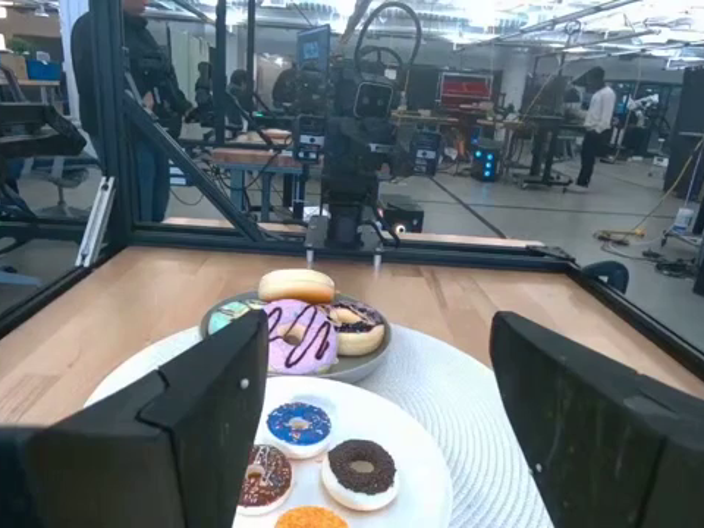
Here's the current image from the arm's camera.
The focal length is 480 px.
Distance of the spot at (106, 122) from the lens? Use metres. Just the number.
0.677
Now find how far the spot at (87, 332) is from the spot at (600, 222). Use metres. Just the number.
4.366
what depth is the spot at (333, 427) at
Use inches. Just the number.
14.3
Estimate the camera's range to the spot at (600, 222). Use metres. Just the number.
4.121
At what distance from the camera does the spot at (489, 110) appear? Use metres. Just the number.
4.839
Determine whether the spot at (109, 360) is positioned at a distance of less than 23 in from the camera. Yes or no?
yes
